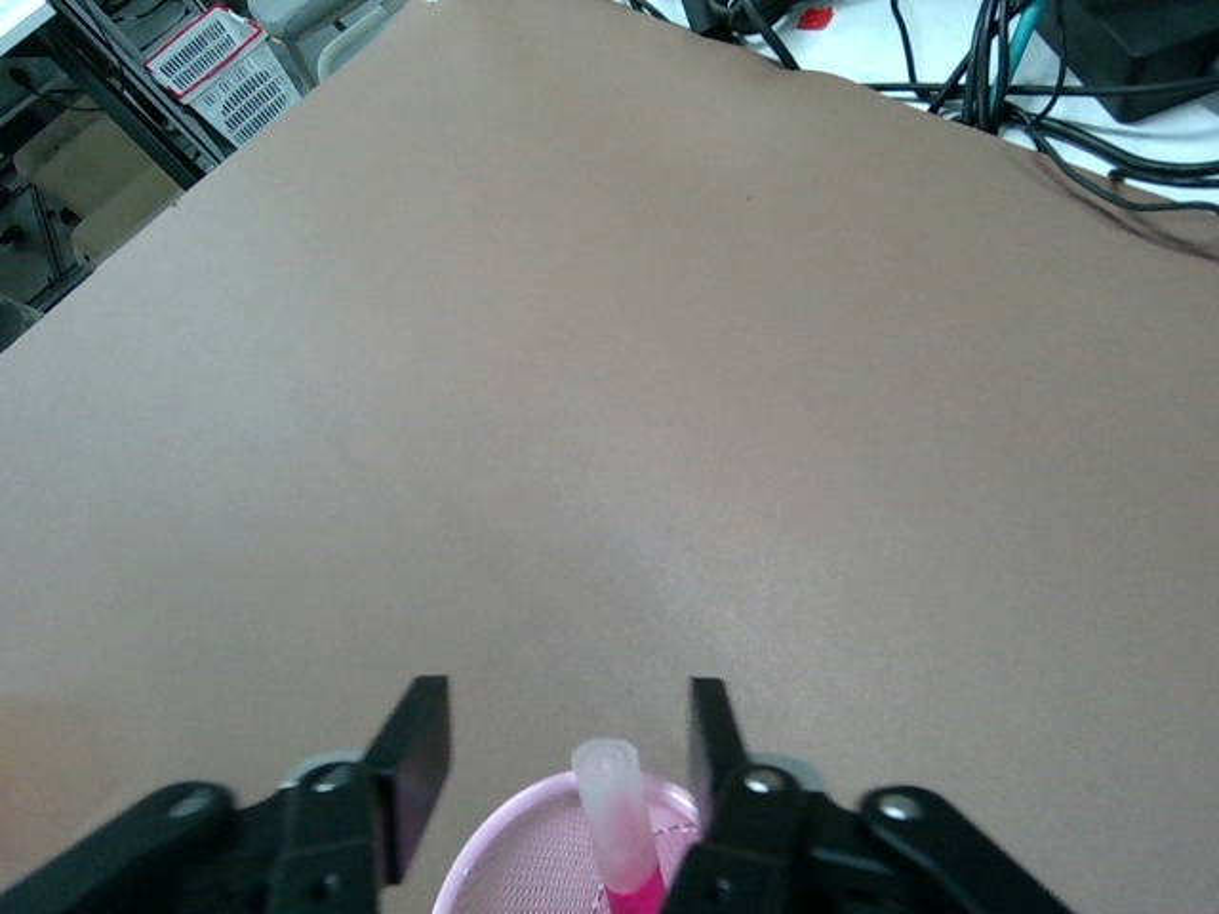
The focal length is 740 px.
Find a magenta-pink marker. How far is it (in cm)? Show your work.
Location: (602, 762)
Edge pixels: (592, 833), (648, 821)
Size in the image = √((648 - 592)² + (833 - 821)²) = 57 px
Real size ≈ 1.3 cm
Distance = focal length × real size / size in the image = 740 × 1.3 / 57 = 16.9 cm
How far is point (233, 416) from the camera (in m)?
0.46
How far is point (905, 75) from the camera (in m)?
0.41
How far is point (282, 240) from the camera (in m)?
0.54
